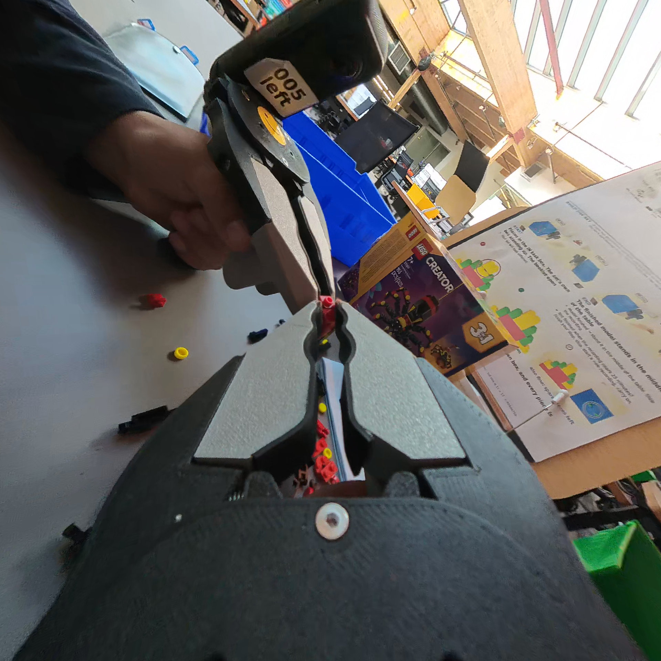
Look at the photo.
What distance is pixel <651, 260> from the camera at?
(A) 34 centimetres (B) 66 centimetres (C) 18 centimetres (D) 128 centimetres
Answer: A
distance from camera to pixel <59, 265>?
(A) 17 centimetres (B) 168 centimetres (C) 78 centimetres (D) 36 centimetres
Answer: A
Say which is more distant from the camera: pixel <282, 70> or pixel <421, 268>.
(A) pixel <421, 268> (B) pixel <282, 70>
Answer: A
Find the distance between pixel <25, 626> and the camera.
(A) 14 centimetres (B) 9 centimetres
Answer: B
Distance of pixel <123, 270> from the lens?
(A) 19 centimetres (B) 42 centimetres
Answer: A
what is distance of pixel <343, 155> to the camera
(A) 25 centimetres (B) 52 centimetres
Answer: B
